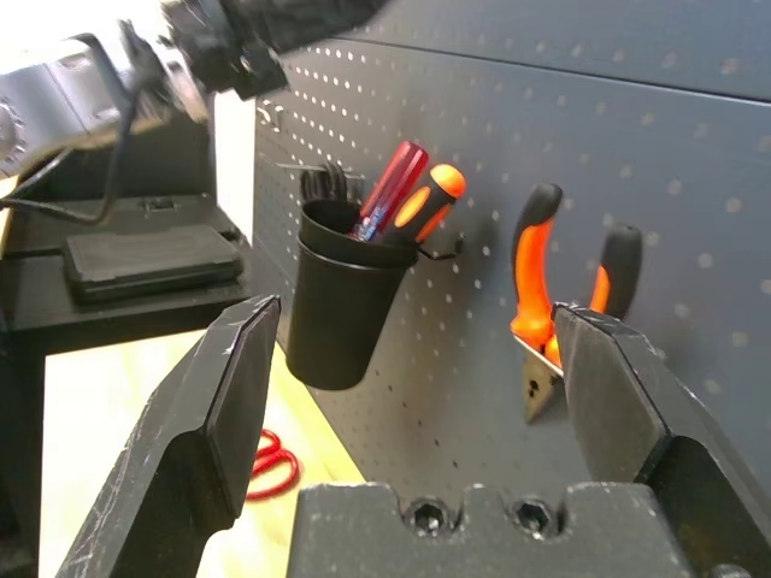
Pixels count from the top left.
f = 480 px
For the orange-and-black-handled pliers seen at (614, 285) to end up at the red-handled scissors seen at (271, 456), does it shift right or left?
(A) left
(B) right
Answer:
A
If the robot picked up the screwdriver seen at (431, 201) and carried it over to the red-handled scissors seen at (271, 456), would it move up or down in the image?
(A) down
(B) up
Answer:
A
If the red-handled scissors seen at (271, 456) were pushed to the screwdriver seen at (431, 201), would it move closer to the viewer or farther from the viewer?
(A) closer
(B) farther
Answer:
A
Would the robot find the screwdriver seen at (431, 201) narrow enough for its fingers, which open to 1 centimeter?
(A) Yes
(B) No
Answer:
B
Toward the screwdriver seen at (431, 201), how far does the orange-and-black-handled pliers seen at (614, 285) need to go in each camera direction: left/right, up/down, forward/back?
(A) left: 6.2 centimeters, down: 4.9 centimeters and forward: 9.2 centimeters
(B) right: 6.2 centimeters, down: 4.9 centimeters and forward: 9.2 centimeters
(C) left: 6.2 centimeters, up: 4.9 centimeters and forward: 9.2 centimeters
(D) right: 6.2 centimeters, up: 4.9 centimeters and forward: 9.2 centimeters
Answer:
C
